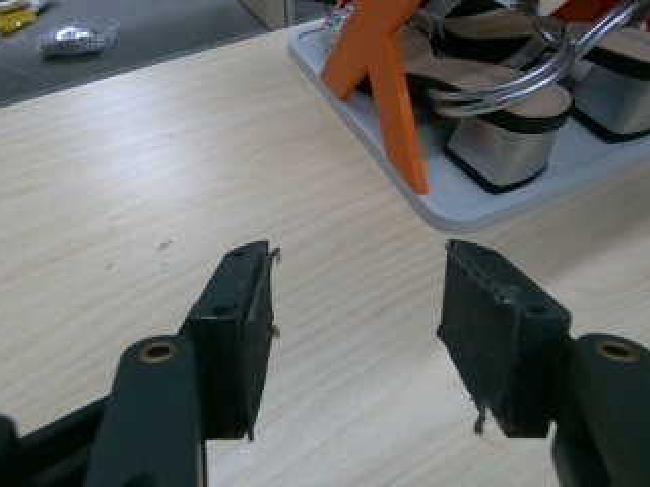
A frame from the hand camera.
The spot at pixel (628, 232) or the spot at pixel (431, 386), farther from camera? the spot at pixel (628, 232)
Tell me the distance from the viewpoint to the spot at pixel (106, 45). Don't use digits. one hundred sixty-eight centimetres
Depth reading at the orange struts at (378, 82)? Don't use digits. twenty-six centimetres
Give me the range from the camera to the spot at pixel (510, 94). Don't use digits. twenty-one centimetres
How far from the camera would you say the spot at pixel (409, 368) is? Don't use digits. twenty-one centimetres
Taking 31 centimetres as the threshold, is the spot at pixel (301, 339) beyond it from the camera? no
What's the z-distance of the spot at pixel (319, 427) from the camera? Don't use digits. twenty centimetres
